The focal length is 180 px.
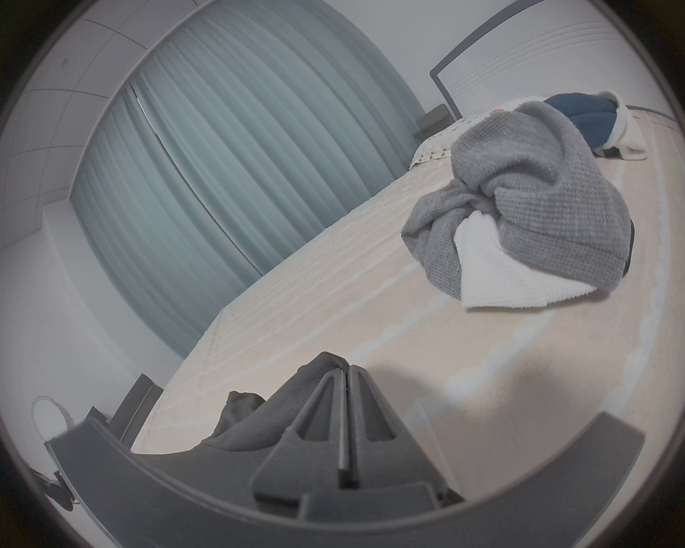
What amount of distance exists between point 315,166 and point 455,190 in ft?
3.800

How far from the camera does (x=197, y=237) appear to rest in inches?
45.14

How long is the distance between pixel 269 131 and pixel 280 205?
0.517 metres

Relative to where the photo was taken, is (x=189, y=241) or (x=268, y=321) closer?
(x=268, y=321)

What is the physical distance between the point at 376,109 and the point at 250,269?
1485 mm

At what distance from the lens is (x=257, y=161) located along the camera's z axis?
1.045 meters

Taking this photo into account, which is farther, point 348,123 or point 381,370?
point 348,123

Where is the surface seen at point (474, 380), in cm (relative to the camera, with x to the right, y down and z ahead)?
(8.3, 6.6, 9.1)

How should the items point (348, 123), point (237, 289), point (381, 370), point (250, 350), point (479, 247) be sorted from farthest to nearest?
point (237, 289), point (348, 123), point (250, 350), point (381, 370), point (479, 247)

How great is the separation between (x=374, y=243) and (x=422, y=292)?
0.205 metres

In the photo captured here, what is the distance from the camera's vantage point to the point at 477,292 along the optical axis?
0.380 ft

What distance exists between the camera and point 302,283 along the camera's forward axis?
1.501 feet

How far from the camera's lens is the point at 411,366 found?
0.418 feet

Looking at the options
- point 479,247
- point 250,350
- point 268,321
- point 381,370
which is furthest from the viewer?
point 268,321

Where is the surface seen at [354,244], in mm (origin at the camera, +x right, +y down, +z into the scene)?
(30, -72, 446)

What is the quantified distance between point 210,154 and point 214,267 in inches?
32.23

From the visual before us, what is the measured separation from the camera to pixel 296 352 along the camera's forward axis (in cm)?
23.3

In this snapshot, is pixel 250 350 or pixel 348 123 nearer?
pixel 250 350

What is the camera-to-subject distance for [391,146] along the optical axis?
1141 millimetres

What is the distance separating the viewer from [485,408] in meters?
0.074

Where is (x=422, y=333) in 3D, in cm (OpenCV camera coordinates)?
(6.8, 5.0, 14.6)

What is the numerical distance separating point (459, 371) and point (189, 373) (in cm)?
75.6

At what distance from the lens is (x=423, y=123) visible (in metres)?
1.054
